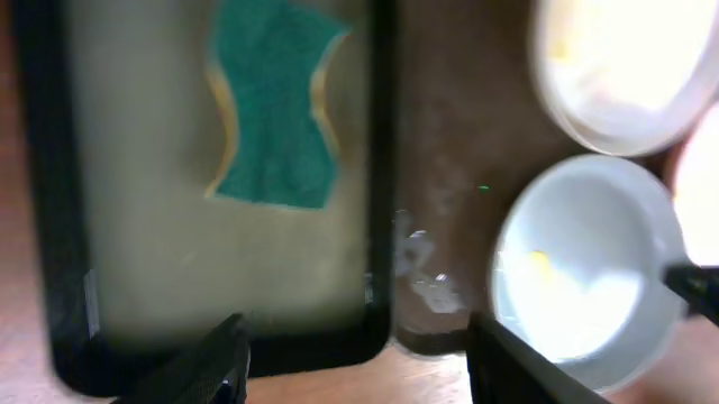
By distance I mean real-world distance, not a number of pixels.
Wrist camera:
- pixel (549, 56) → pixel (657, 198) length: 155 millimetres
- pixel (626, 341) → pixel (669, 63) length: 237 millimetres
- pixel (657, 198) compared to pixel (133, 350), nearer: Pixel (133, 350)
